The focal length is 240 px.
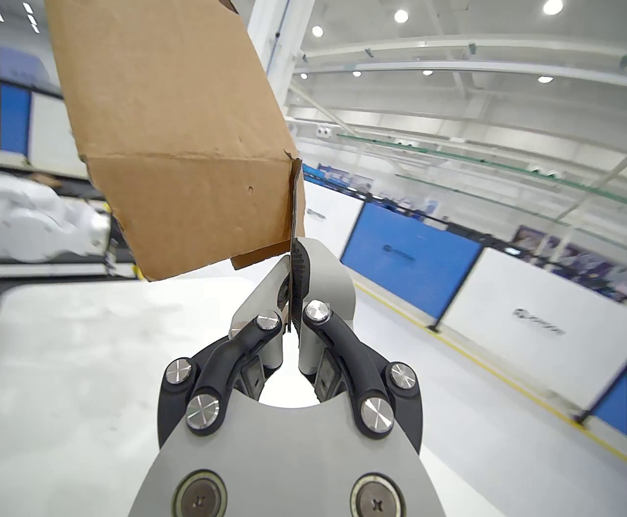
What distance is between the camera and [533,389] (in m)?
2.000

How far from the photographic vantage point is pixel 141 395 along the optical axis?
36.5 centimetres

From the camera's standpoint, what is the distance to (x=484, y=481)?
1.099 m

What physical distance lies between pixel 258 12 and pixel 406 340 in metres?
4.611

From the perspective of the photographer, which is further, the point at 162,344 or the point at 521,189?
the point at 521,189

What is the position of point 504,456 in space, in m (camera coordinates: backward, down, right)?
(-1.266, 1.189, 1.243)

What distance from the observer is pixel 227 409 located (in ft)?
0.200

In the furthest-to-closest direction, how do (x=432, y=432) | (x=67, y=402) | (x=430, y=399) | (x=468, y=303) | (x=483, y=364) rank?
(x=468, y=303)
(x=483, y=364)
(x=430, y=399)
(x=432, y=432)
(x=67, y=402)

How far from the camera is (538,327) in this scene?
2.008 metres

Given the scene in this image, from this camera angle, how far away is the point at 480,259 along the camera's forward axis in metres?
2.308

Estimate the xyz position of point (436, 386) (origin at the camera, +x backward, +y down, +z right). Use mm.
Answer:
(-1671, 955, 1020)

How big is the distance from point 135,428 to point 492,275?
289.6 cm

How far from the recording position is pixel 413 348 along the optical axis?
2.035 metres

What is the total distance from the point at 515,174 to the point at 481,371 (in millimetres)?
3648

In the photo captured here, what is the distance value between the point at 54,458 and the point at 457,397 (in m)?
2.135

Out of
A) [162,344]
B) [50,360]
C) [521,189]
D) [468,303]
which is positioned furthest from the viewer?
[521,189]

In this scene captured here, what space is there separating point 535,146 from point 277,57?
14.666 feet

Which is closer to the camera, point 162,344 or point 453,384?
point 162,344

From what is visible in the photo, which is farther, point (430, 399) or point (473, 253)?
point (473, 253)

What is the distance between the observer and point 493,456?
4.099 feet

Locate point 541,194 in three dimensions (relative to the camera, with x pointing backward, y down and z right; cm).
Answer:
(-350.9, -100.8, 399.9)

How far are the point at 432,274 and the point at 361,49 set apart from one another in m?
4.376

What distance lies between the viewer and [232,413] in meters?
0.060
